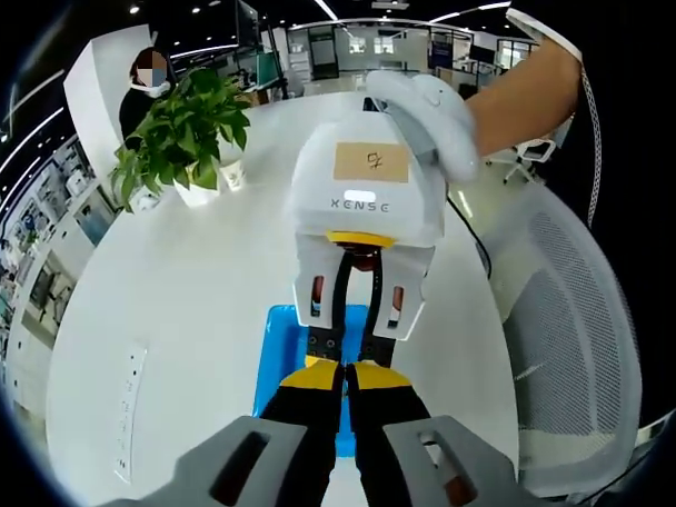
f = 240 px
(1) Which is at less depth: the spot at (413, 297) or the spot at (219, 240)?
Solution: the spot at (413, 297)
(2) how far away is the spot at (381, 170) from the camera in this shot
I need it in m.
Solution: around 0.074 m
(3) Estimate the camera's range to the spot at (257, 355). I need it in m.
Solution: around 0.283 m
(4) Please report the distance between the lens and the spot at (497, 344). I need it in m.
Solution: around 0.249 m
